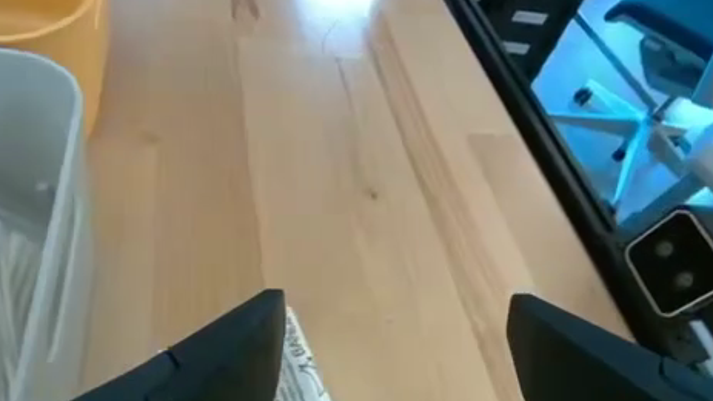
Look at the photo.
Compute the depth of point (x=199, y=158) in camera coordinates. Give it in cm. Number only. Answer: 26.0
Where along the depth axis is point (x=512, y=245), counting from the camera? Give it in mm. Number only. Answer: 276
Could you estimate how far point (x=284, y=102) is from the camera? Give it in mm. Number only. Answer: 305
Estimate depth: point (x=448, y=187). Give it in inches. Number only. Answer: 11.6
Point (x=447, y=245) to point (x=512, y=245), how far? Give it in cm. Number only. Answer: 4.0
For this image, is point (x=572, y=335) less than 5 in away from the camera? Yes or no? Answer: Yes
